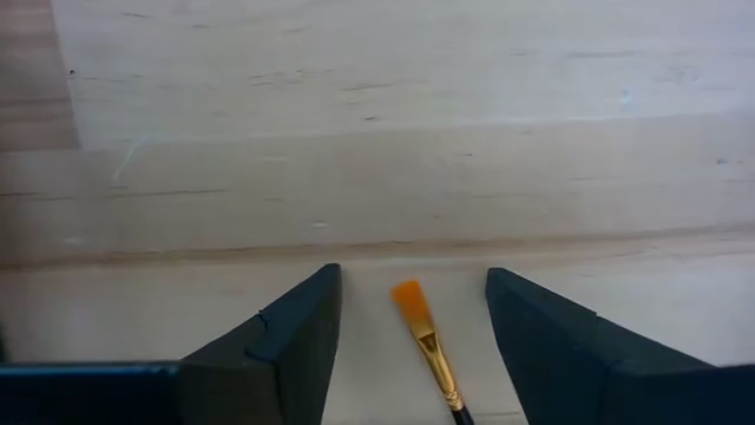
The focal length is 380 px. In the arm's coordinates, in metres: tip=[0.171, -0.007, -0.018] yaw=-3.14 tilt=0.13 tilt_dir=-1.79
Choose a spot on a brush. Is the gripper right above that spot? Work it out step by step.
Brush: at (407, 295)
Where the gripper would land: (416, 282)
Offset right in the picture ≈ -0.004 m
Offset up in the picture ≈ 0.001 m
Picture right, in the arm's axes = (cos(yaw), sin(yaw)) = (cos(-3.14), sin(-3.14)) = (-1.000, -0.002)
Picture up, in the arm's axes = (-sin(yaw), cos(yaw)) = (0.002, -1.000)
Move = offset right × picture right + offset up × picture up = -0.004 × (-1.000, -0.002) + 0.001 × (0.002, -1.000) = (0.004, -0.001) m
Target = tip + move = (0.171, -0.007) + (0.004, -0.001) = (0.175, -0.008) m
Distance to move = √(0.004² + (-0.001)²) = 0.004 m
Lined up (within 0.02 m)? 0.004 < 0.02, so yes
